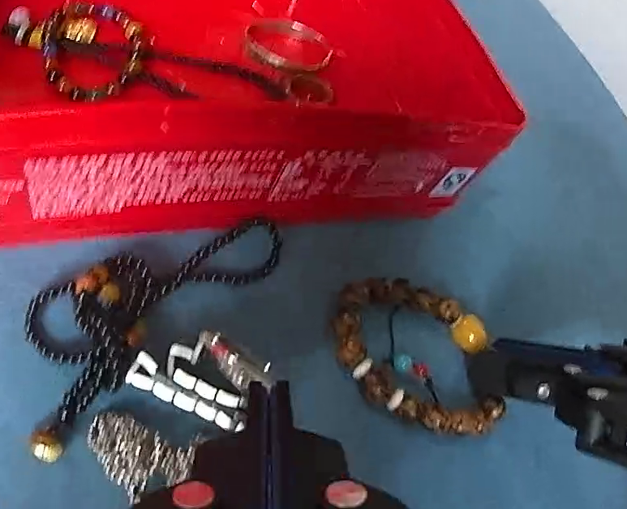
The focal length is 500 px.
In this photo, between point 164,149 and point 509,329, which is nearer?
point 164,149

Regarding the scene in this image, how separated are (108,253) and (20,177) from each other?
1.90 inches

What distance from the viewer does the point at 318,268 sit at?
0.20 metres

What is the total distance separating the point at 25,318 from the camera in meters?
0.14

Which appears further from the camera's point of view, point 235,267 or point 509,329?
point 509,329

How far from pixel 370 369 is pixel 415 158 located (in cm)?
8.0

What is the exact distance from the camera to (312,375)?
174 mm

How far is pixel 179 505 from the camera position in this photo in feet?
0.23

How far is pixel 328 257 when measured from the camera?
202 millimetres

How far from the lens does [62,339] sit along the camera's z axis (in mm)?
146

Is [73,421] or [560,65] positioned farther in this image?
[560,65]

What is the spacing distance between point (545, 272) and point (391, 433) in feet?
0.45

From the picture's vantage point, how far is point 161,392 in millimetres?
144

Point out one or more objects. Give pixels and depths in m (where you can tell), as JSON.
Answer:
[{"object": "silver chain", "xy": [134, 451]}, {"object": "tassel", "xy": [118, 313], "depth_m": 0.151}, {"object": "white-link band", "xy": [199, 378]}]

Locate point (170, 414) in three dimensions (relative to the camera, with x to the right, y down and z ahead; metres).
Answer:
(-0.045, 0.051, 0.149)

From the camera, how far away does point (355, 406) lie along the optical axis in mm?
175

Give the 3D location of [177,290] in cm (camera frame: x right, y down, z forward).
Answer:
(-4.8, 1.2, 17.0)
